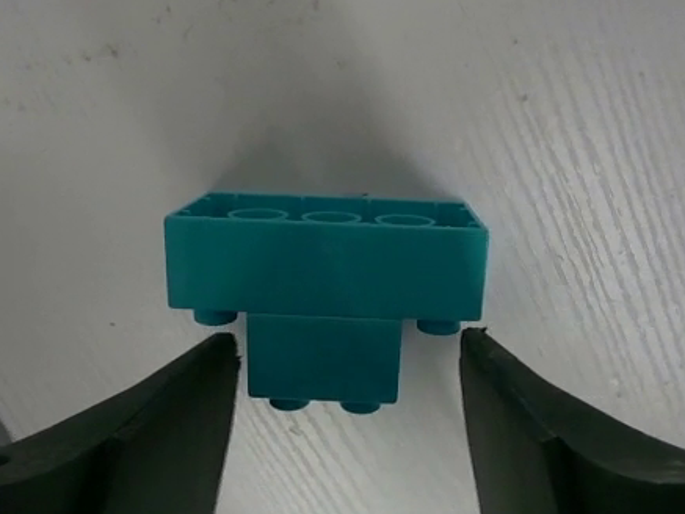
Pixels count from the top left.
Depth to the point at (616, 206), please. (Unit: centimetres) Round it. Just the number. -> 15
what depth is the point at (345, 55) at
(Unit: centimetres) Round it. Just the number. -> 14
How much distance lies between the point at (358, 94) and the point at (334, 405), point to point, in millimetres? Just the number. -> 80
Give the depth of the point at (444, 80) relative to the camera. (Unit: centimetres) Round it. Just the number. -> 14
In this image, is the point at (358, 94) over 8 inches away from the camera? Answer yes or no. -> No.
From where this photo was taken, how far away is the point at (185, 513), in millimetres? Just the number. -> 107
